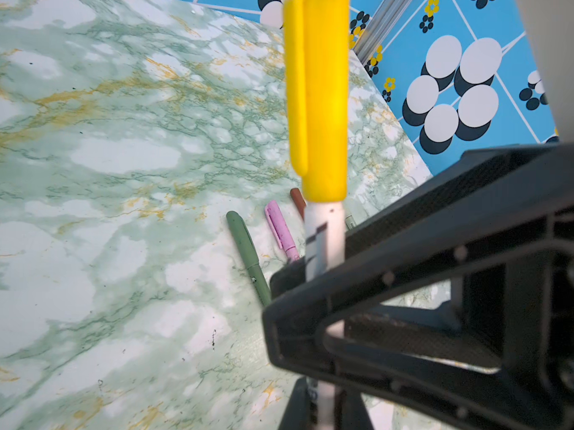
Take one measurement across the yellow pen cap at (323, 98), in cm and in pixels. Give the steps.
Physical span: about 1.3 cm
Edge pixels: (287, 98), (347, 98)
Span in pixels = 347 - 287 = 60 px
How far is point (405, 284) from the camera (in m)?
0.06
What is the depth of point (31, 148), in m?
0.22
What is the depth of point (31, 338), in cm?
17.7
